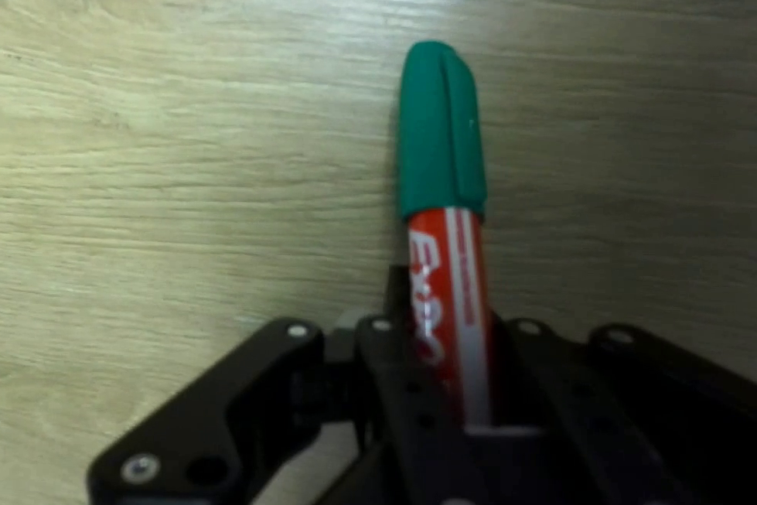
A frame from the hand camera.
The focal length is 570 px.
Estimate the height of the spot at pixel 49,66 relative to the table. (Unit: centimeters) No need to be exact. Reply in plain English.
Measured up from the table, the spot at pixel 49,66 is at 0 centimetres.
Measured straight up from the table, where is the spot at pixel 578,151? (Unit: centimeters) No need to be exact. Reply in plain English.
The spot at pixel 578,151 is 0 centimetres above the table.
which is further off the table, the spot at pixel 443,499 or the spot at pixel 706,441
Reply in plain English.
Of the spot at pixel 443,499 and the spot at pixel 706,441, the spot at pixel 443,499 is higher.
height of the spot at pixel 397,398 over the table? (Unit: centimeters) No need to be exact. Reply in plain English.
Measured up from the table, the spot at pixel 397,398 is at 11 centimetres.
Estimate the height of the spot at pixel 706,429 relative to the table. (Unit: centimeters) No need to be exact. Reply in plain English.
Measured up from the table, the spot at pixel 706,429 is at 10 centimetres.
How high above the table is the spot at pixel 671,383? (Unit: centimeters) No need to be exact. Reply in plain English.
Measured up from the table, the spot at pixel 671,383 is at 10 centimetres.
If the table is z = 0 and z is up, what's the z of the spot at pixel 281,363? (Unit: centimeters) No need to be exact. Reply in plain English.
Measured up from the table, the spot at pixel 281,363 is at 10 centimetres.
